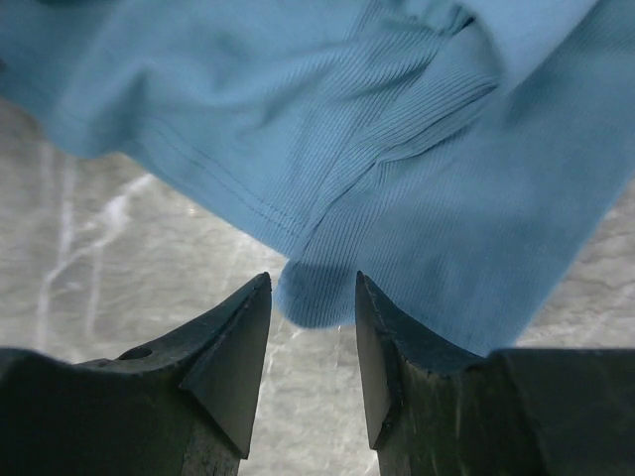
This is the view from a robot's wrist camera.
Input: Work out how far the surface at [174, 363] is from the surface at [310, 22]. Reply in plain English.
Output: About 126 mm.
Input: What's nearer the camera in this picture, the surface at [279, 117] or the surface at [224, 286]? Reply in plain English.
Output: I'd say the surface at [279, 117].
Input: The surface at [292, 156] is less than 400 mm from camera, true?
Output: Yes.
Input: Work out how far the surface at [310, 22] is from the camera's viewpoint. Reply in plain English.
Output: Approximately 141 mm.
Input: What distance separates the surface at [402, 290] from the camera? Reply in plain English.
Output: Roughly 168 mm.
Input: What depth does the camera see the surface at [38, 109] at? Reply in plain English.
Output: Around 165 mm.
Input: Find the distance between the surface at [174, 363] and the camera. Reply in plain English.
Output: It's about 66 mm away.
